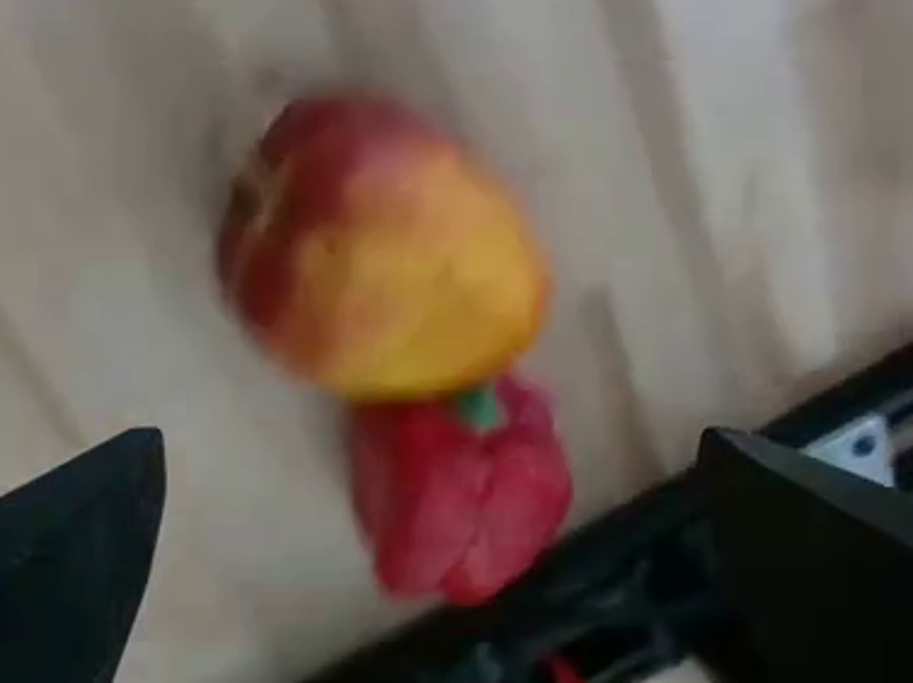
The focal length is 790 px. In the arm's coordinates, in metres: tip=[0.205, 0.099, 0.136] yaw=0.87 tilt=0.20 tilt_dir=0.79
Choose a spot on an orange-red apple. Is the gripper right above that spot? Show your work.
Orange-red apple: pixel (381, 250)
Going straight down, the gripper lands at: (353, 301)
Gap right in the image ≈ 0.007 m
Gap up in the image ≈ 0.011 m
Image right, in the arm's axes = (cos(yaw), sin(yaw)) = (cos(0.87), sin(0.87)) = (0.645, 0.764)
Image up, in the arm's axes = (-sin(yaw), cos(yaw)) = (-0.764, 0.645)
Move = gap right × image right + gap up × image up = 0.007 × (0.645, 0.764) + 0.011 × (-0.764, 0.645) = (-0.004, 0.012) m
Goal = tip + move = (0.205, 0.099) + (-0.004, 0.012) = (0.201, 0.111) m
Distance to move = √((-0.004)² + 0.012²) = 0.013 m
Lined up (within 0.02 m)? 0.013 < 0.02, so yes
